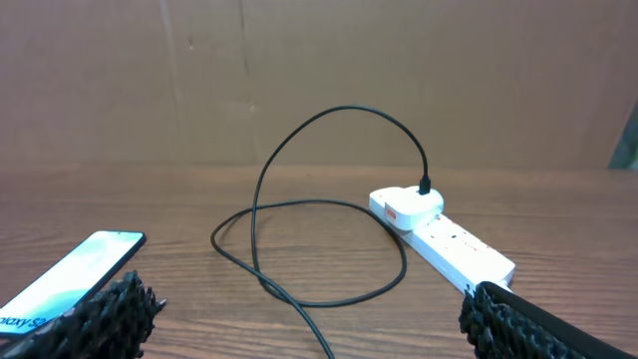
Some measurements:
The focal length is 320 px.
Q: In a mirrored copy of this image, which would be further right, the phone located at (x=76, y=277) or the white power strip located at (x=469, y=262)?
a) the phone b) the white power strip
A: a) the phone
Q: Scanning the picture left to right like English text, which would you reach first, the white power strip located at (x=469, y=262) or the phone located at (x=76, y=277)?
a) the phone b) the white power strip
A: a) the phone
